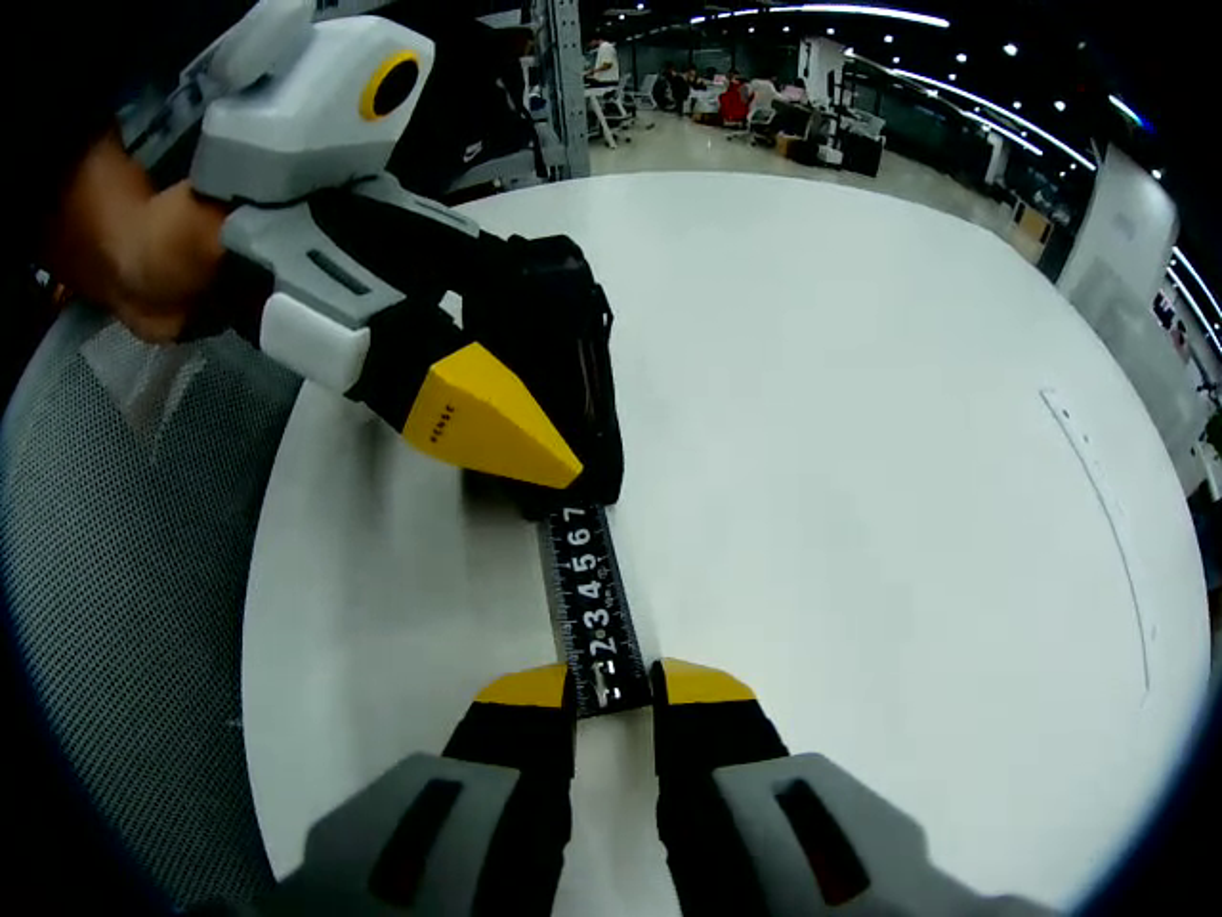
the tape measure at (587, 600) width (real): 2.4 centimeters
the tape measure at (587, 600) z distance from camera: 12.3 centimeters
